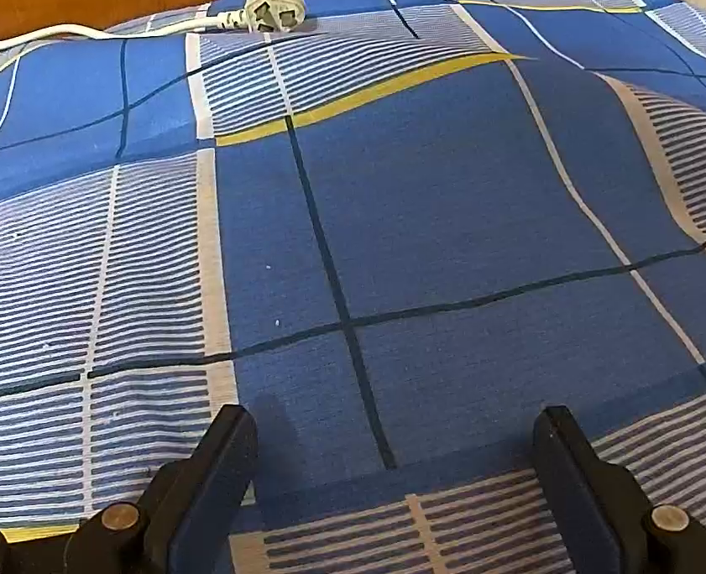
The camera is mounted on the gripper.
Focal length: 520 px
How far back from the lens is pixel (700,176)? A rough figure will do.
17 cm
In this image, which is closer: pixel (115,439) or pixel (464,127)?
Pixel (115,439)
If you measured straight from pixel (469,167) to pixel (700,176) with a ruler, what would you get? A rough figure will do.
9 cm
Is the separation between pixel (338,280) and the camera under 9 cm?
No
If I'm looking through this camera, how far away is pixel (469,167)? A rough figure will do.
18 cm
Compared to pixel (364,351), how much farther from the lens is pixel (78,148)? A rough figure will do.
8 cm
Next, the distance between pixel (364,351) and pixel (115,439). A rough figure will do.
7 cm
